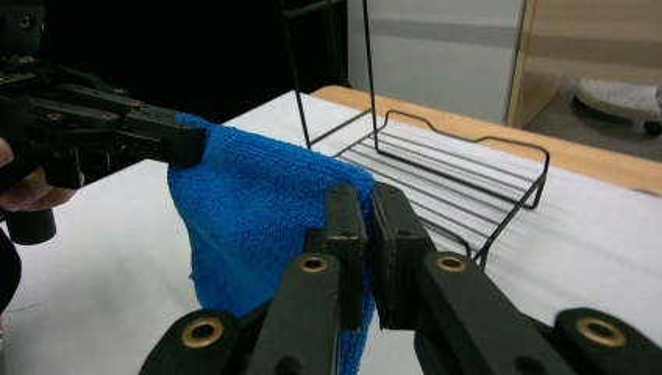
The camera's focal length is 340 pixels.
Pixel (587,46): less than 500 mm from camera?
no
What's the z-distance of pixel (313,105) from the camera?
606 mm
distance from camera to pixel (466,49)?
1395 mm
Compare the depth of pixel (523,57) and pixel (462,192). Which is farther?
pixel (523,57)
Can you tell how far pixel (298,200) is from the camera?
135 mm
